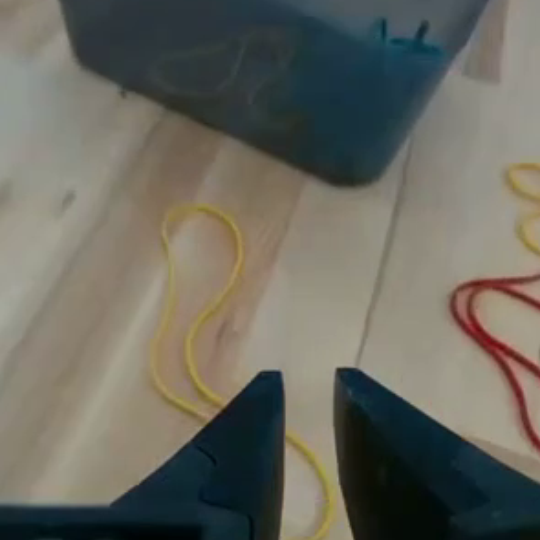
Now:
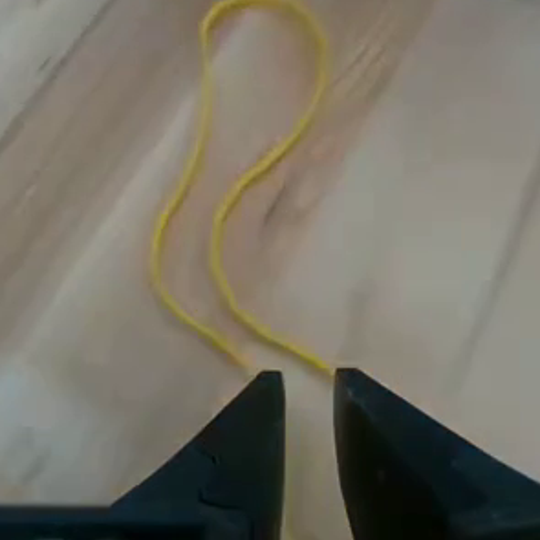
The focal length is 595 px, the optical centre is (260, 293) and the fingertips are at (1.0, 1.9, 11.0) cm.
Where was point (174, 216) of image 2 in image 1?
[162, 342]
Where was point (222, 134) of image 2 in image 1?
[183, 290]
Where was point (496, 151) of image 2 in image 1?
[349, 284]
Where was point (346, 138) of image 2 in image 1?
[259, 286]
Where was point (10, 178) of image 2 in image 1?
[54, 326]
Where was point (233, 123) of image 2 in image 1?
[189, 283]
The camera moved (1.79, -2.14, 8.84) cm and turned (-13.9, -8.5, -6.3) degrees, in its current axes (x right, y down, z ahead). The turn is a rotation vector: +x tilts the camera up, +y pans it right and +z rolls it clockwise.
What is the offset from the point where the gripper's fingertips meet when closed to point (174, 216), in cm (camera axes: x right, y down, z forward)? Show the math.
Match in image 1: (162, 342)
Lens distortion: small
Without the rotation = (162, 342) rotated by (13.9, 8.5, 6.3) degrees = (254, 191)
Disparity in x = 254 - 174 = 80 px
Pixels from centre = 254 - 260 = -6 px
Depth = (focal length × move right - pixels from centre × move ahead) / disparity = (595 × 1.79 - (-6) × 8.84) / 80 = (1065.05 - (-53.04)) / 80 = 1118.09 / 80 = 14.0 cm
Right of the camera = (x - centre x) × depth / focal length = (174 - 260) × 14.0 / 595 = -2.0 cm
Down from the camera = (y - centre y) × depth / focal length = (216 - 293) × 14.0 / 595 = -1.8 cm
From the fingertips = (right, down, depth) - fingertips = (-2.0, -1.8, 14.0) - (1.0, 1.9, 11.0) = (-3.0, -3.7, 3.0) cm
Between the fingers? no
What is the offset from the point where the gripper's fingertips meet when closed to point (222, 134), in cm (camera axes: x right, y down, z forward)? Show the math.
Match in image 1: (183, 290)
Lens distortion: small
Without the rotation = (183, 290) rotated by (13.9, 8.5, 6.3) degrees = (280, 139)
Disparity in x = 280 - 222 = 58 px
Pixels from centre = 280 - 260 = 20 px
Depth = (focal length × move right - pixels from centre × move ahead) / disparity = (595 × 1.79 - 20 × 8.84) / 58 = (1065.05 - 176.8) / 58 = 888.25 / 58 = 15.3 cm
Right of the camera = (x - centre x) × depth / focal length = (222 - 260) × 15.3 / 595 = -1.0 cm
Down from the camera = (y - centre y) × depth / focal length = (134 - 293) × 15.3 / 595 = -4.1 cm
From the fingertips = (right, down, depth) - fingertips = (-1.0, -4.1, 15.3) - (1.0, 1.9, 11.0) = (-2.0, -6.0, 4.3) cm
Between the fingers? no
